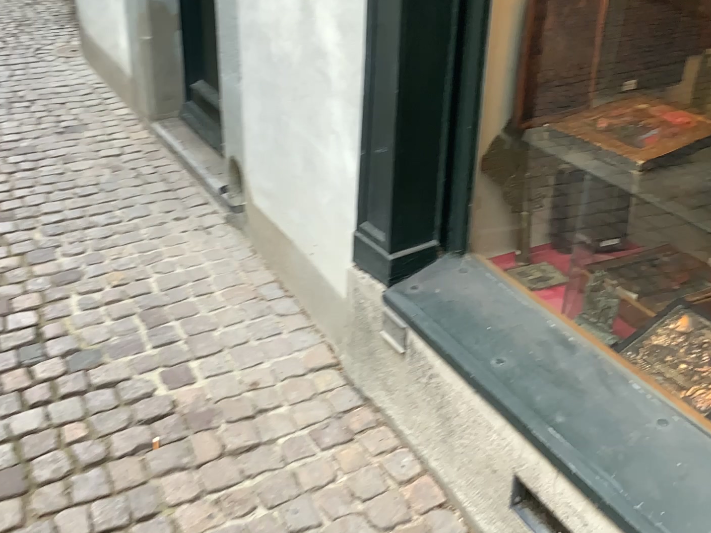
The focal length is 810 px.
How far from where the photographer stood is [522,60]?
1923 millimetres

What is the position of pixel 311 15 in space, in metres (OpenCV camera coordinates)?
(-0.13, -0.72, 2.27)

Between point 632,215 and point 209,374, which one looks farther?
point 209,374

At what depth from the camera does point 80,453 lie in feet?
6.84

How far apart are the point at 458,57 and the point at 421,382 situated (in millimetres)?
796

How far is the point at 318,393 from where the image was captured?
2294mm

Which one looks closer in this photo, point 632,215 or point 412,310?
point 632,215

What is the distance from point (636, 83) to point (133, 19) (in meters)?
2.90

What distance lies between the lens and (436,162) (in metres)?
1.99

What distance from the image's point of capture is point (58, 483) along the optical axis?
199 centimetres

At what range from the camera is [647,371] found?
66.6 inches

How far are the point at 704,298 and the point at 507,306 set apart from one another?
459 mm

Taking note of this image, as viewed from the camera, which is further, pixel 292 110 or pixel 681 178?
pixel 292 110

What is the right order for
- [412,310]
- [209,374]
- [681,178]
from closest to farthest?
[681,178] < [412,310] < [209,374]

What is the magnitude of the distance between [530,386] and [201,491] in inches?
33.2

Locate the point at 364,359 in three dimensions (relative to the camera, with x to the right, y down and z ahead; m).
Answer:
(0.02, 0.26, 2.28)

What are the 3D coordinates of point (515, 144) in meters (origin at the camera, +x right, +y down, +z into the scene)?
(0.41, -0.31, 2.04)

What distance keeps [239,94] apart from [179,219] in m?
0.57

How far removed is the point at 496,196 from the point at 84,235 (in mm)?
1782

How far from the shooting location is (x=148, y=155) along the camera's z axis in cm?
389

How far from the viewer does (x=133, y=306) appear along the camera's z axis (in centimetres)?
270

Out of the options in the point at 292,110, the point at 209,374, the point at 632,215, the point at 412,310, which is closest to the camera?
the point at 632,215

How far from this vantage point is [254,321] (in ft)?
8.59
